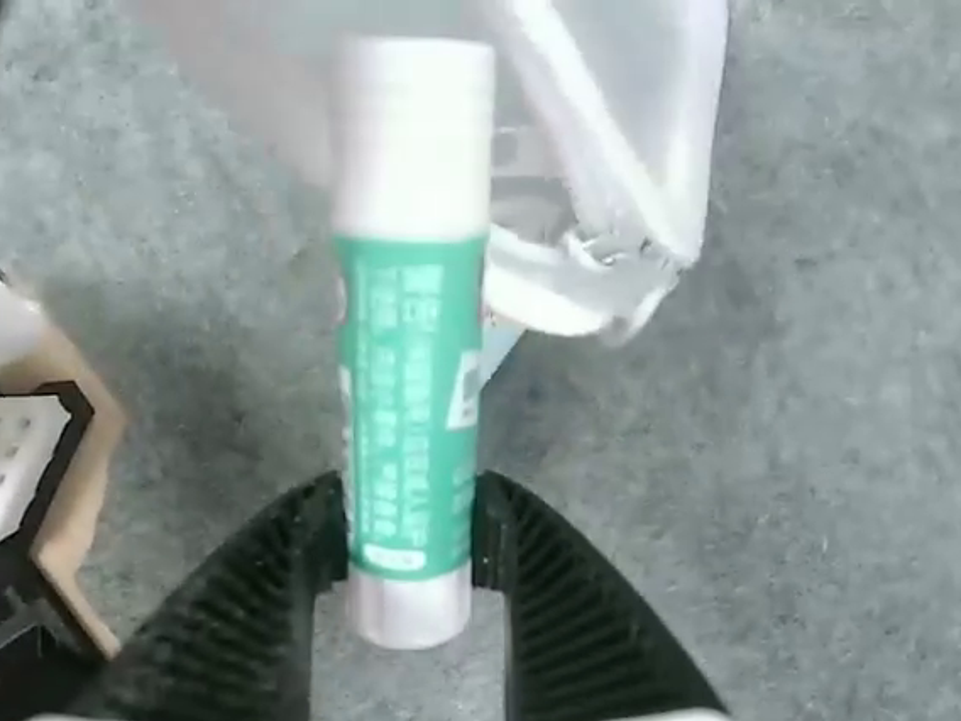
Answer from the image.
What is the real-world size of the glue stick at its longest?
3.6 inches

Could you tell me the width of the glue stick?
0.8 inches

Guess how far the glue stick is from the lens.
4.4 inches

